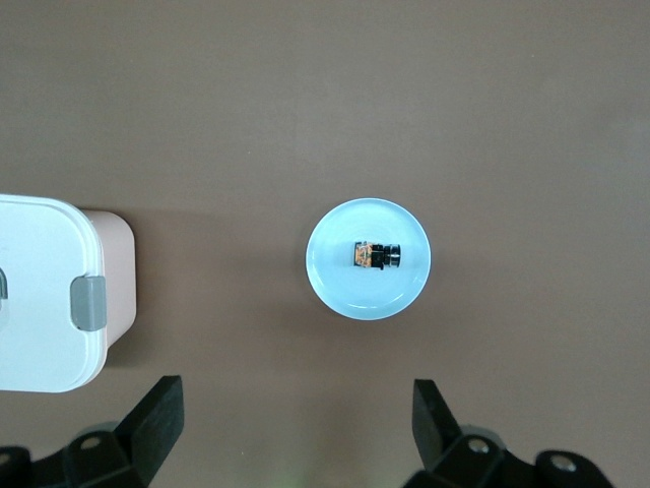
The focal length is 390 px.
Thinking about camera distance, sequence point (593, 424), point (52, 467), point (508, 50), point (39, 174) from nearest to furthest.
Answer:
point (52, 467) → point (508, 50) → point (39, 174) → point (593, 424)

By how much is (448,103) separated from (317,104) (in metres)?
0.189

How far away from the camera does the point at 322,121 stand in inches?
22.54

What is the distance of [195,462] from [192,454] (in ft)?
0.047

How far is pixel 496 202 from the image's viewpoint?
586 millimetres

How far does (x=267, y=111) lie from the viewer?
572 mm

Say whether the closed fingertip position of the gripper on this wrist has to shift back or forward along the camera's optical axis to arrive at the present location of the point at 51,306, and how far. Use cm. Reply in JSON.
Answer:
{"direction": "forward", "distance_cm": 29.6}

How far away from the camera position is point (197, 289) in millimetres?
617

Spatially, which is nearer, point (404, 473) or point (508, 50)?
point (508, 50)

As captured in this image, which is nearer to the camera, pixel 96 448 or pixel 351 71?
pixel 96 448

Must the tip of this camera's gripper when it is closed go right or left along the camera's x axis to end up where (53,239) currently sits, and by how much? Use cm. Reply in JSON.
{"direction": "left", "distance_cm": 30.5}

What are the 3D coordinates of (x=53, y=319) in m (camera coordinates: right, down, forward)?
(-0.325, 0.088, 0.461)

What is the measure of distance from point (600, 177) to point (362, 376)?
0.472 m

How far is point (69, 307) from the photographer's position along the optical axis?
45.8 centimetres

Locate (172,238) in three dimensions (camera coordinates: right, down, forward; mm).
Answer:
(-239, -11, 605)

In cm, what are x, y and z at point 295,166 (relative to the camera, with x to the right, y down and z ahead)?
(-4.8, -11.8, 58.4)

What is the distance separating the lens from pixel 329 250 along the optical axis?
598mm

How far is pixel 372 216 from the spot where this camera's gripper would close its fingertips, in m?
0.443

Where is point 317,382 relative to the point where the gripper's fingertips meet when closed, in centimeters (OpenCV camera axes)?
(-0.6, 16.3, 47.4)

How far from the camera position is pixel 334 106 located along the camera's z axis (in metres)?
0.569

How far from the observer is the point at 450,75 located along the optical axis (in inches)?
22.01

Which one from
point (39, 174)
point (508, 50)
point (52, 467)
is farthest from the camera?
point (39, 174)

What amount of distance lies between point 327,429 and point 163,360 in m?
0.294

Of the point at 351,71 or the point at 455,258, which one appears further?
the point at 455,258

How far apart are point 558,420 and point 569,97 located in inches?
19.99

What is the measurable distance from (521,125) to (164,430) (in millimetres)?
600

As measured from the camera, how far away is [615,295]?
0.605m
